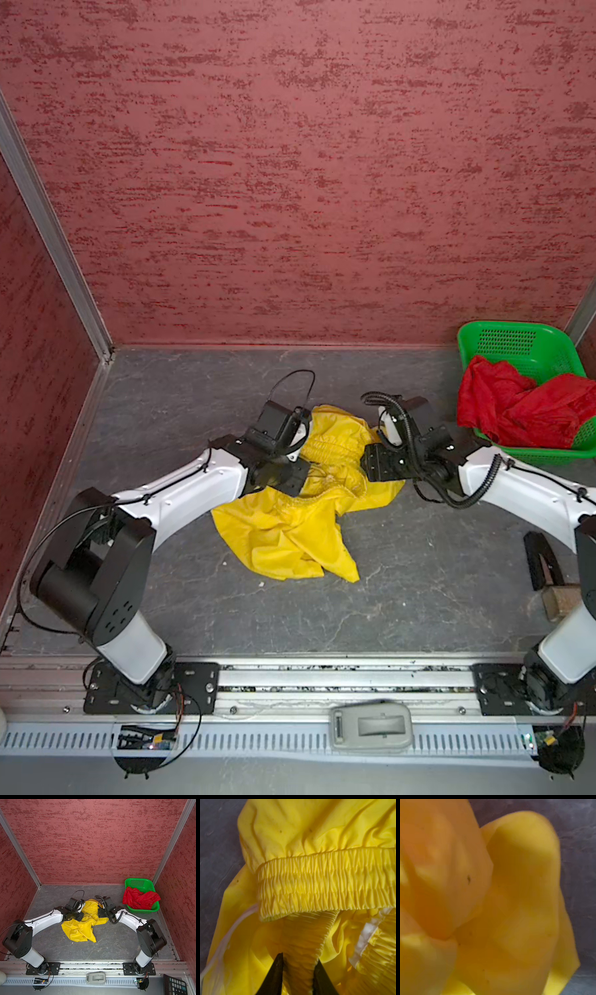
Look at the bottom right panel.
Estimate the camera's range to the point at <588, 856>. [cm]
19.8
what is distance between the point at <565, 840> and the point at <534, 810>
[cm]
3.4
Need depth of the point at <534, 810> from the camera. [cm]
20.2
